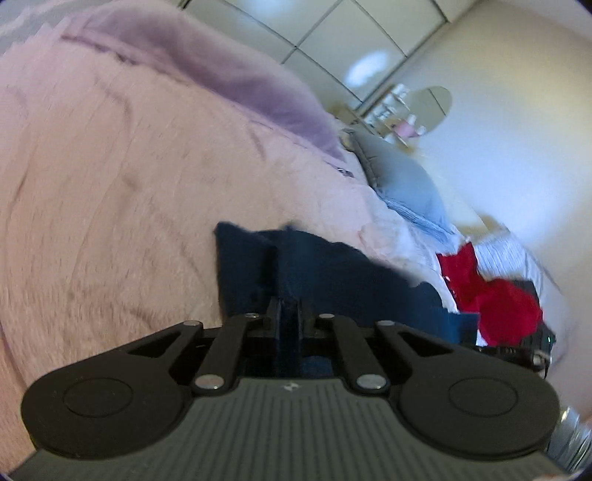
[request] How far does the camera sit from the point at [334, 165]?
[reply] 65.9 centimetres
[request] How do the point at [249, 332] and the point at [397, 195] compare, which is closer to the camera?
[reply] The point at [249, 332]
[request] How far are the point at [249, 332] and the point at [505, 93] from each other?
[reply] 212.6 centimetres
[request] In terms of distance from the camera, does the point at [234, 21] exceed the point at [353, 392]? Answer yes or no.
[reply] Yes
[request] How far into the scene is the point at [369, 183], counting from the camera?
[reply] 80.6 centimetres
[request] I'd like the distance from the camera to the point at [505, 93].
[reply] 125.9 centimetres
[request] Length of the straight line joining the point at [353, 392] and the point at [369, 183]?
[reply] 80.6 centimetres
